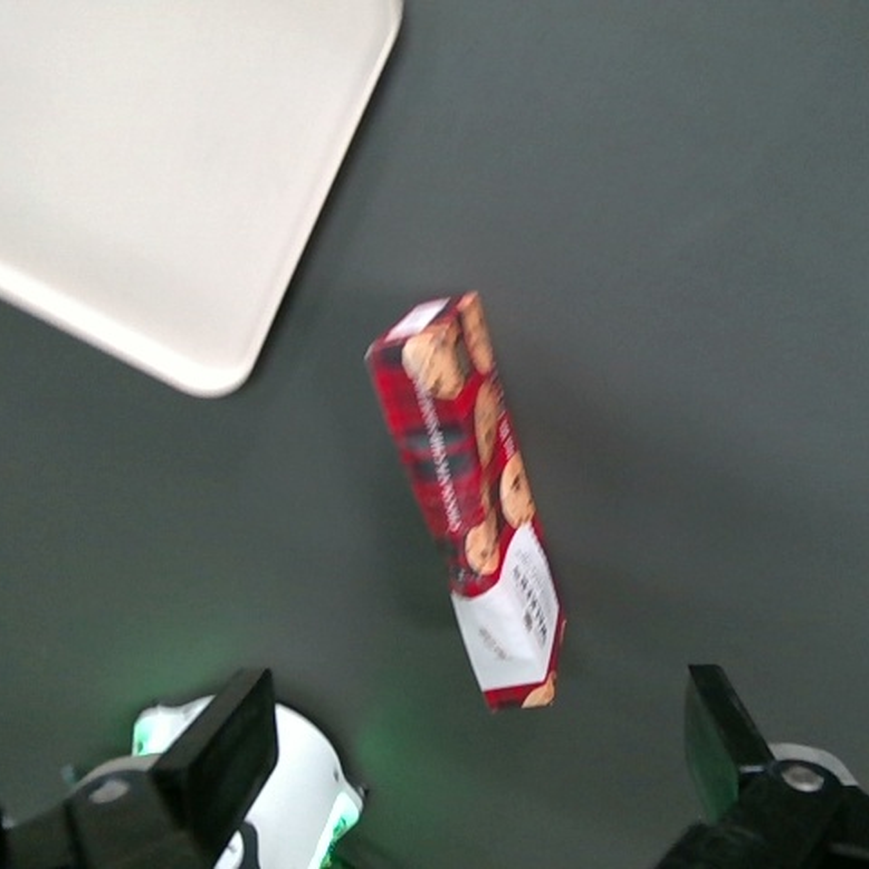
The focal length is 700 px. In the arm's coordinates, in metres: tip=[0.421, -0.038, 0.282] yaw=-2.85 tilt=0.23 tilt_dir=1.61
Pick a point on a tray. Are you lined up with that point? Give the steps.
Tray: pixel (143, 163)
Spot straight below the gripper: (529, 357)
Gap right in the picture ~ -0.212 m
Gap up in the picture ~ 0.111 m
Picture right, in the arm's axes = (cos(yaw), sin(yaw)) = (cos(-2.85), sin(-2.85)) = (-0.958, -0.287)
Picture up, in the arm's axes = (-sin(yaw), cos(yaw)) = (0.287, -0.958)
Move = gap right * picture right + gap up * picture up = -0.212 * (-0.958, -0.287) + 0.111 * (0.287, -0.958) = (0.235, -0.045) m
Goal = tip + move = (0.421, -0.038) + (0.235, -0.045) = (0.656, -0.083) m
Distance to move = sqrt(0.235**2 + (-0.045)**2) = 0.239 m
Lined up (within 0.02 m)? 0.239 >= 0.02, so no
